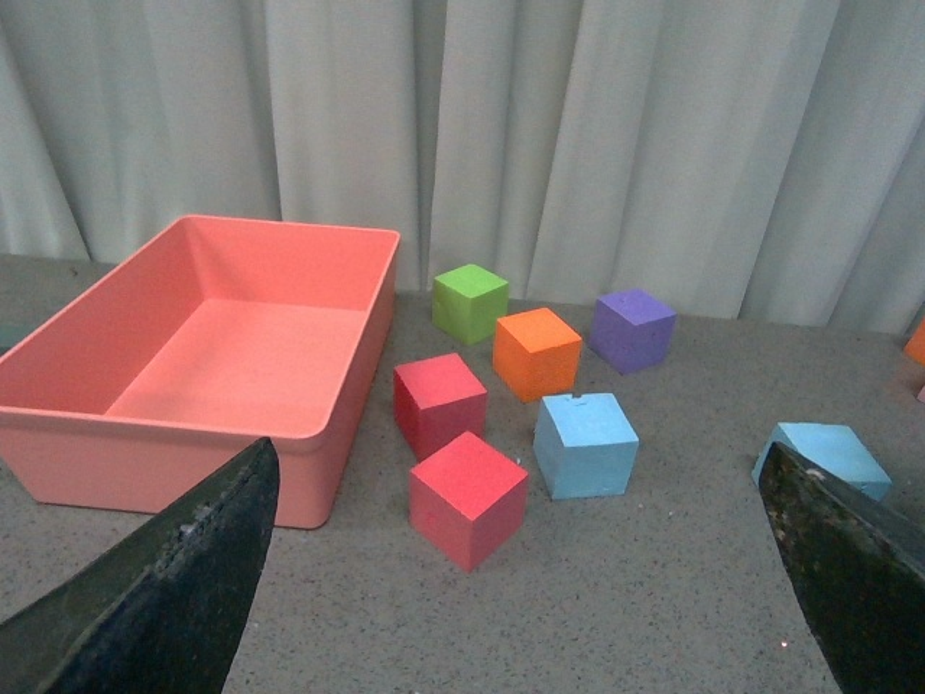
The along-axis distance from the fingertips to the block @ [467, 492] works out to 209 millimetres.
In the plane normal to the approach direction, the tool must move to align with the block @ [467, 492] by 6 millimetres left and 204 millimetres down.
